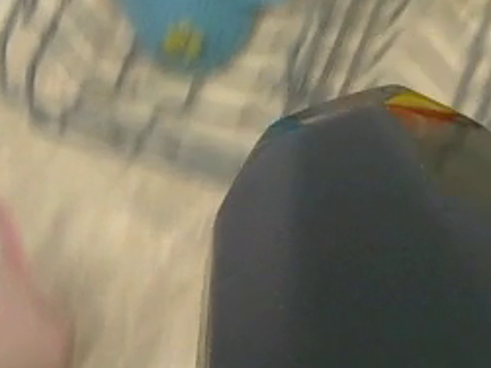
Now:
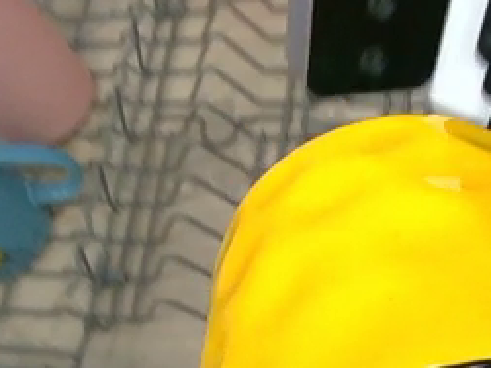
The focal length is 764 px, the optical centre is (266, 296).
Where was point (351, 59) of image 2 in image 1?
moved
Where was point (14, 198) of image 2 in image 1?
out of view
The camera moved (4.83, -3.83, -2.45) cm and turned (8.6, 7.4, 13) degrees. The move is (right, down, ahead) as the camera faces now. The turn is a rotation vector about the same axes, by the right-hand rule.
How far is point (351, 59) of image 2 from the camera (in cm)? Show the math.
Match in image 1: it moved, so can't triangulate
Depth by eye ≈ 22.1 cm
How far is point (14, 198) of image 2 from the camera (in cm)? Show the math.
Match in image 1: out of view, so can't triangulate
Depth by eye ≈ 50.4 cm
